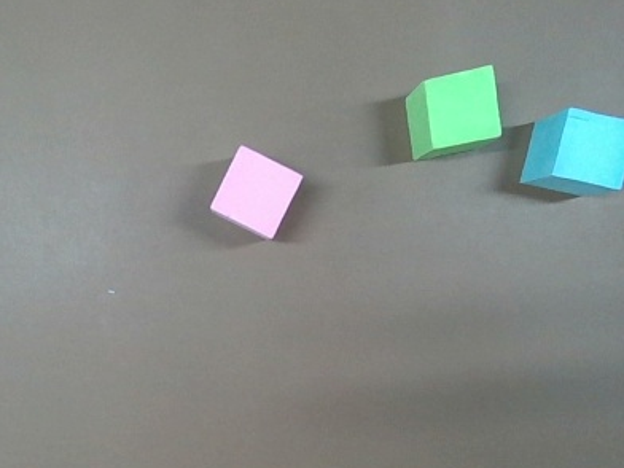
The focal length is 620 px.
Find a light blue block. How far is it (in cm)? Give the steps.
Location: (578, 152)
Endpoints: (570, 192), (589, 112)
Size in pixels = √((589 - 570)² + (192 - 112)²) = 82 px
Real size ≈ 6.9 cm
Distance from the camera = focal length · real size / size in pixels = 620 · 6.9 / 82 = 52.2 cm
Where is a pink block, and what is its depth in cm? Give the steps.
Location: (257, 191)
Endpoints: (239, 225), (271, 161)
Size in pixels = √((271 - 239)² + (225 - 161)²) = 72 px
Real size ≈ 6.1 cm
Distance from the camera = focal length · real size / size in pixels = 620 · 6.1 / 72 = 52.5 cm
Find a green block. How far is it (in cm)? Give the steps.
Location: (456, 105)
Endpoints: (407, 121), (496, 104)
Size in pixels = √((496 - 407)² + (121 - 104)²) = 91 px
Real size ≈ 7.6 cm
Distance from the camera = focal length · real size / size in pixels = 620 · 7.6 / 91 = 51.8 cm
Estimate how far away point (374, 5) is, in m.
0.57
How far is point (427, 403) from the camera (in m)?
0.60
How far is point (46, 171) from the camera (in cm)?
59.1
